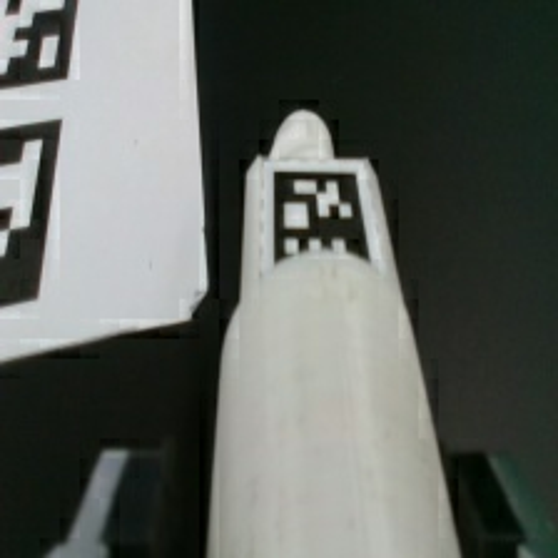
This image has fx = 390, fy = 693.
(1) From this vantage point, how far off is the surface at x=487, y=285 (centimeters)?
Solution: I'd say 12.4 centimeters.
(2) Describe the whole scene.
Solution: A long, rounded white object runs up the middle of the view, with a square-patterned marker near its far end. A flat white piece carrying more markers comes in from the upper left. Everything is set against a very dark surface, with blurred gripper parts at the lower corners.
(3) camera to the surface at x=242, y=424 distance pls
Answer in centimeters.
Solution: Roughly 6.2 centimeters.
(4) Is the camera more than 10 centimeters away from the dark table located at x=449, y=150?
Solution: Yep.
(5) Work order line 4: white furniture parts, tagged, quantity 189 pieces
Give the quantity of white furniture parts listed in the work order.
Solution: The work order lists 189 pieces.
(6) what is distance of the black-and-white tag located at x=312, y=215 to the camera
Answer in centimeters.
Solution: It's about 8.1 centimeters away.
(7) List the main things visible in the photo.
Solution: Long white part, black-and-white printed markers, white sheet or panel, dark surface, blurry gripper fingers
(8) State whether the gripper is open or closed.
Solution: Open
